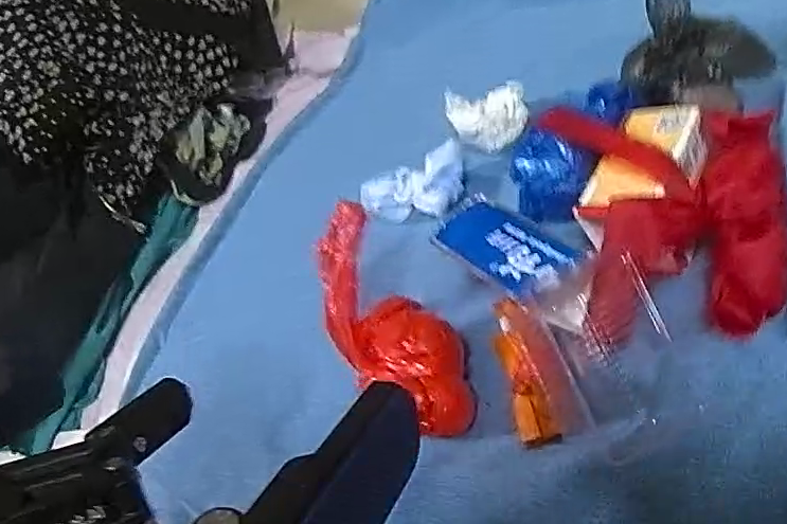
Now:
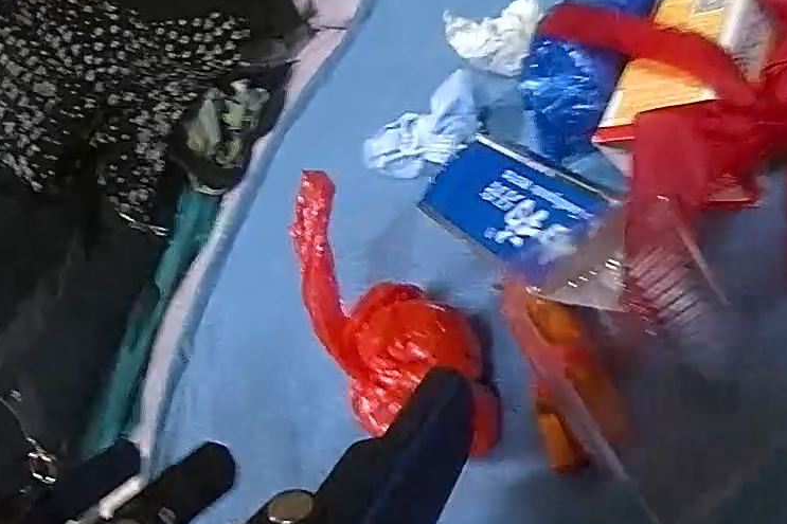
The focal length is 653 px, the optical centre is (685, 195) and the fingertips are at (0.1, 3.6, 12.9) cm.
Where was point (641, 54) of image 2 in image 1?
[612, 154]
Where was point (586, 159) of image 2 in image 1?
[561, 224]
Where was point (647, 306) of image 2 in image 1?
[602, 332]
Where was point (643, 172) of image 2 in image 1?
[612, 239]
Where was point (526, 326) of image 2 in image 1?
[513, 337]
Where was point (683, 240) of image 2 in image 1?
[637, 288]
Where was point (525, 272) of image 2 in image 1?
[520, 297]
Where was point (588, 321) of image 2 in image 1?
[559, 337]
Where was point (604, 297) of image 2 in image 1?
[572, 322]
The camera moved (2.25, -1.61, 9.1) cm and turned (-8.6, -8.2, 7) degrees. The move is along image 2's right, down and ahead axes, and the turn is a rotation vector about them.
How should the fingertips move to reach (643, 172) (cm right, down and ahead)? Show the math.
Match in image 1: (612, 239)
Lens distortion: small
Without the rotation = (612, 239) rotated by (8.6, 8.2, -7) degrees = (706, 144)
Parallax in x = 706 − 643 = 63 px
Pixels from centre = 706 − 685 = 21 px
Depth = (focal length × move right − pixels from centre × move ahead) / parallax = (653 × 2.25 − 21 × 9.1) / 63 = (1469.25 − 191.1) / 63 = 1278.15 / 63 = 20.3 cm
Right of the camera = (x − centre x) × depth / focal length = (643 − 685) × 20.3 / 653 = -1.3 cm
Down from the camera = (y − centre y) × depth / focal length = (172 − 195) × 20.3 / 653 = -0.7 cm
Offset = (right, down, depth) − fingertips = (-1.3, -0.7, 20.3) − (0.1, 3.6, 12.9) = (-1.4, -4.3, 7.4) cm
Is that point where the fingertips would close? no
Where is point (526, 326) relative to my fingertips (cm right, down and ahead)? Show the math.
Match in image 1: (513, 337)
Lens distortion: small
Without the rotation = (513, 337) rotated by (8.6, 8.2, -7) degrees = (624, 248)
Parallax in x = 624 − 526 = 98 px
Pixels from centre = 624 − 685 = -61 px
Depth = (focal length × move right − pixels from centre × move ahead) / parallax = (653 × 2.25 − (-61) × 9.1) / 98 = (1469.25 − (-555.1)) / 98 = 2024.35 / 98 = 20.7 cm
Right of the camera ≈ -5.2 cm
Down from the camera ≈ 4.3 cm
Offset = (right, down, depth) − fingertips = (-5.2, 4.3, 20.7) − (0.1, 3.6, 12.9) = (-5.3, 0.7, 7.8) cm
Is that point where the fingertips would close? no
